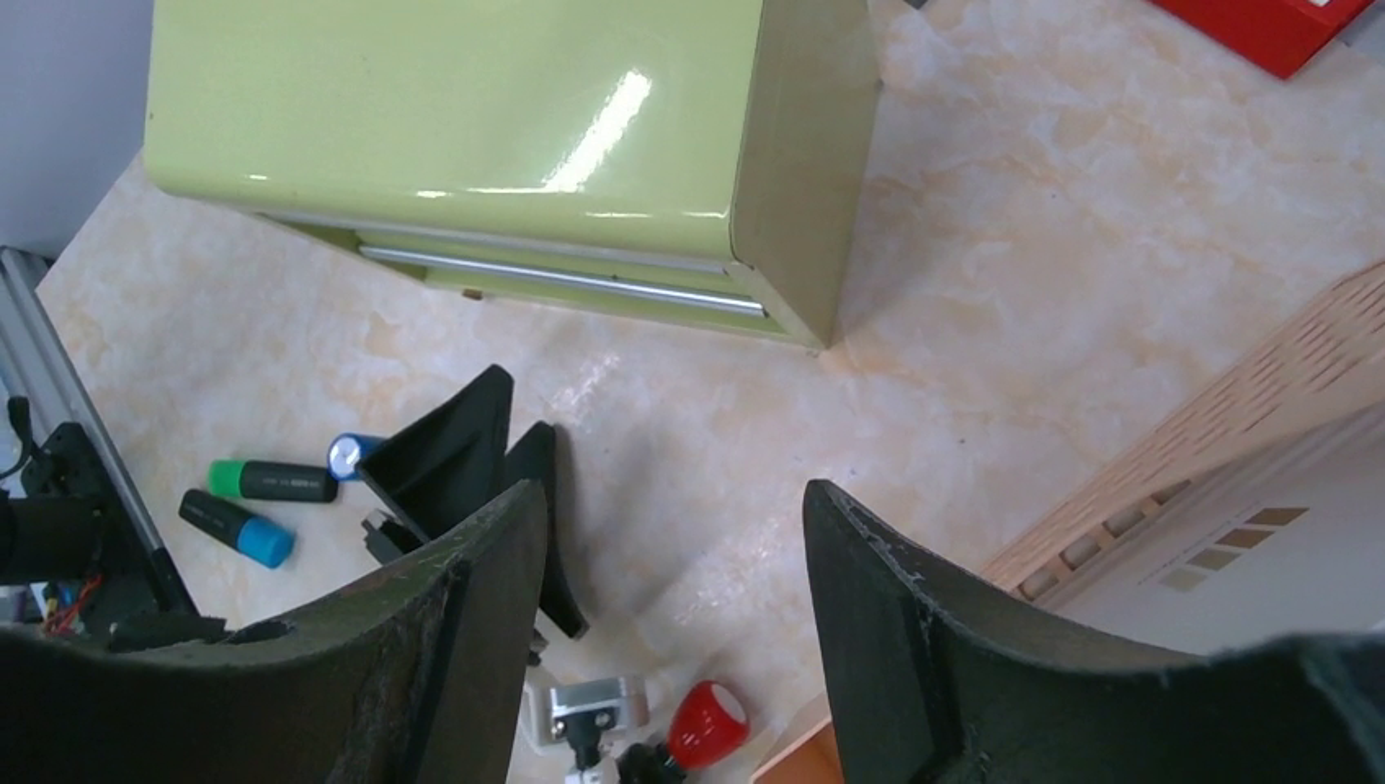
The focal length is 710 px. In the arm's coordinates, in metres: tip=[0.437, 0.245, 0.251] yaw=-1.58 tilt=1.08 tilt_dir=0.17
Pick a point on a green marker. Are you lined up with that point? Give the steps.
Green marker: at (270, 481)
Spot straight below the gripper: (822, 514)
Error right in the picture ≈ -0.371 m
Error up in the picture ≈ 0.022 m
Picture right, in the arm's axes = (cos(yaw), sin(yaw)) = (cos(-1.58), sin(-1.58)) = (-0.009, -1.000)
Picture up, in the arm's axes = (-sin(yaw), cos(yaw)) = (1.000, -0.009)
Move = error right * picture right + error up * picture up = -0.371 * (-0.009, -1.000) + 0.022 * (1.000, -0.009) = (0.025, 0.371) m
Target = tip + move = (0.437, 0.245) + (0.025, 0.371) = (0.462, 0.616) m
Length of the move = sqrt(0.025^2 + 0.371^2) = 0.372 m
Lined up (within 0.02 m)? 0.372 >= 0.02, so no
